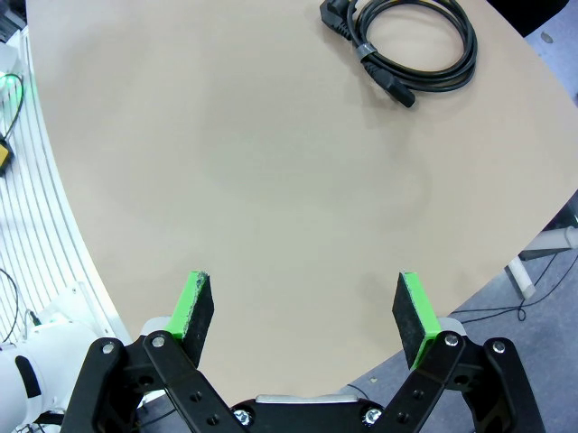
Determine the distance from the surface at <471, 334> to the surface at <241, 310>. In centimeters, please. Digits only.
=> 112.0
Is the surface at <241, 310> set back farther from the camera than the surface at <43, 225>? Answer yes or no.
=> No
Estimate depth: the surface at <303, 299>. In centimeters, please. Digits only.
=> 30.0
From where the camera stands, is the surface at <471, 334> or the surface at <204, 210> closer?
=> surface at <204, 210>
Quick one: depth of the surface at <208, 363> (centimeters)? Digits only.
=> 30.4
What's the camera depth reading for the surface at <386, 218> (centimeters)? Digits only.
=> 29.8
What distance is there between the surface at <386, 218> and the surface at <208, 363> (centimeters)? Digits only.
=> 22.8
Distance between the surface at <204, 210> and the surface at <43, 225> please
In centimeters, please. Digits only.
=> 44.1
